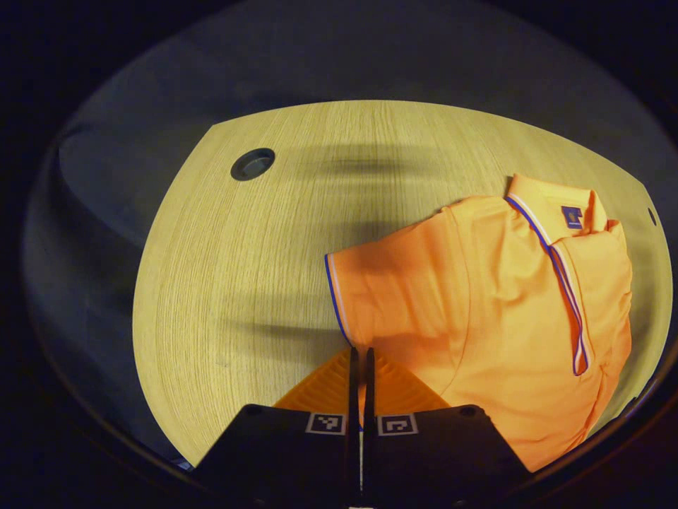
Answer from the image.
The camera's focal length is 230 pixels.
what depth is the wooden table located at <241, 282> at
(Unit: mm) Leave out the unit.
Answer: 183
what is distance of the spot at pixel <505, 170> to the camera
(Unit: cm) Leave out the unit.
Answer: 19.1
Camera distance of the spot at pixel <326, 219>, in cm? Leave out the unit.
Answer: 19.2
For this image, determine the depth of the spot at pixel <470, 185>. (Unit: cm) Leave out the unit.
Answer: 18.7
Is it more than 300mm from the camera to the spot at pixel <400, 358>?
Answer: no
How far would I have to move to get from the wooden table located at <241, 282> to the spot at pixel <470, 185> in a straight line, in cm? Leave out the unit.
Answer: 23.8
